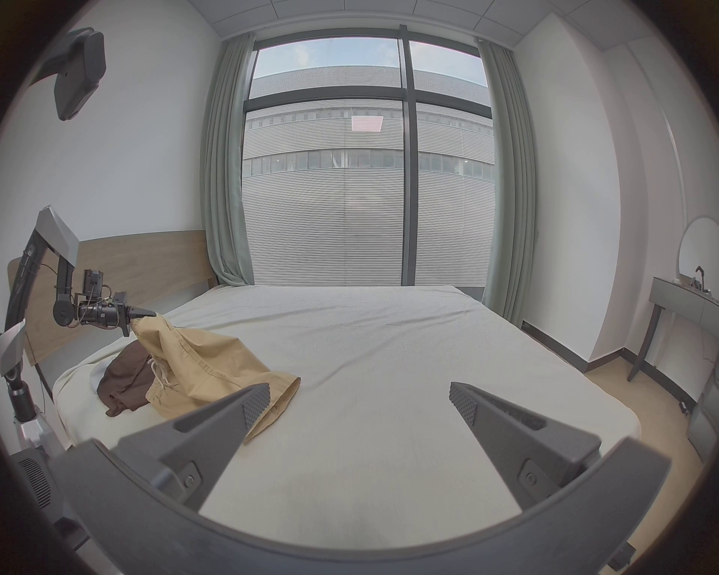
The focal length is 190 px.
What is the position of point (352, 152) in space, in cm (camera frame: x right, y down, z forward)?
(-5.0, -106.6, 133.7)

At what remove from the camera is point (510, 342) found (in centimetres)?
63.7

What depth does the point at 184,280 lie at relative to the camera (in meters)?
1.066

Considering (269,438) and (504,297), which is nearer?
(269,438)

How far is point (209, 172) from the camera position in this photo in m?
1.139

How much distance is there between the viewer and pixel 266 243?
1.483 metres

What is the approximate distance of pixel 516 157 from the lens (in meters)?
1.106

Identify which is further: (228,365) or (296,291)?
(296,291)

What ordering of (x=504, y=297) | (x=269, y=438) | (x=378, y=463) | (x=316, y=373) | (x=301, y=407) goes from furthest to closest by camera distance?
(x=504, y=297) → (x=316, y=373) → (x=301, y=407) → (x=269, y=438) → (x=378, y=463)

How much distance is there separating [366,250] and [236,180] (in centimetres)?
117.8

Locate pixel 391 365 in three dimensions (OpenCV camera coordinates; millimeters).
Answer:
(99, 235, 566)

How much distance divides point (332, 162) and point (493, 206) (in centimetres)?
136.2

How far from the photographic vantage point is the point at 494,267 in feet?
4.471

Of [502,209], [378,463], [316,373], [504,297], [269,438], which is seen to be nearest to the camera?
[378,463]

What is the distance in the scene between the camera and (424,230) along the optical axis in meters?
1.418

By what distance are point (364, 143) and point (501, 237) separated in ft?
4.295

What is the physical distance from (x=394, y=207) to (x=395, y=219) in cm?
10.0

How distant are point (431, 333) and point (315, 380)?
1.606 feet

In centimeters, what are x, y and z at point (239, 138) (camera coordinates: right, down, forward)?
(-95.6, -120.1, 115.8)

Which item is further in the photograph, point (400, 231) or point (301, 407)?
point (400, 231)

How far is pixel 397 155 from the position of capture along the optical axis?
1.361 meters

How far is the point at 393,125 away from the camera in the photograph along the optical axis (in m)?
1.291
